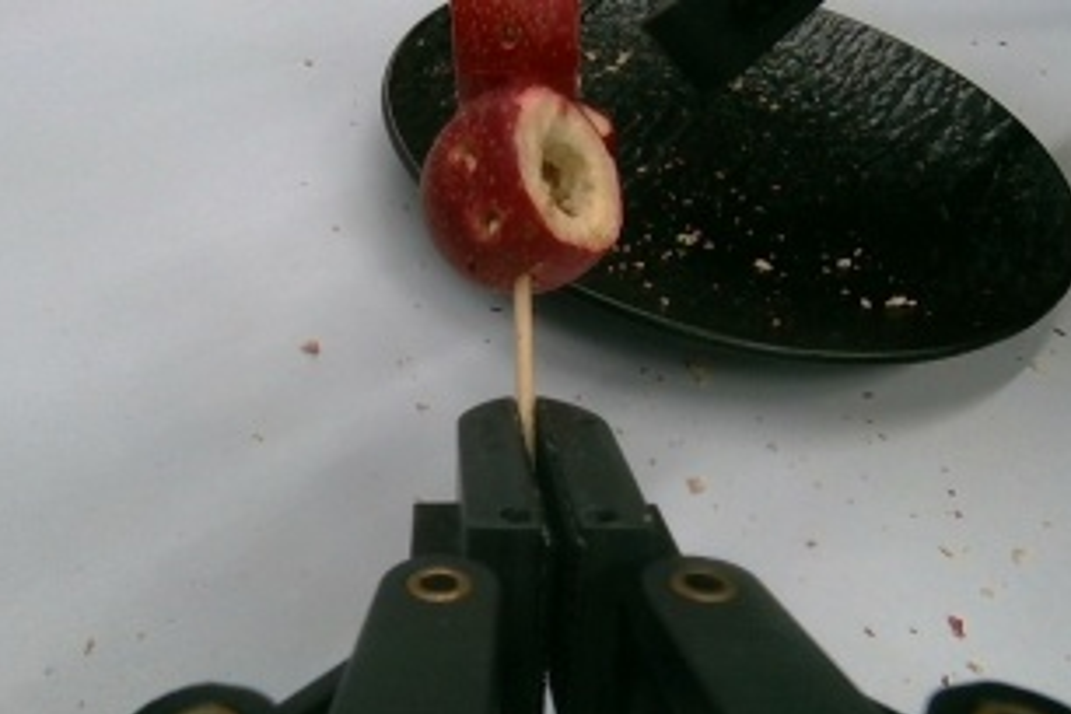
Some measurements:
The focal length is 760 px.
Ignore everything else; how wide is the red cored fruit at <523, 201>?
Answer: 2.4 centimetres
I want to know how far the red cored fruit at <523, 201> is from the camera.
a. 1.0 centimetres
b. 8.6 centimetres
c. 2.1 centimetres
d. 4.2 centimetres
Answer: b
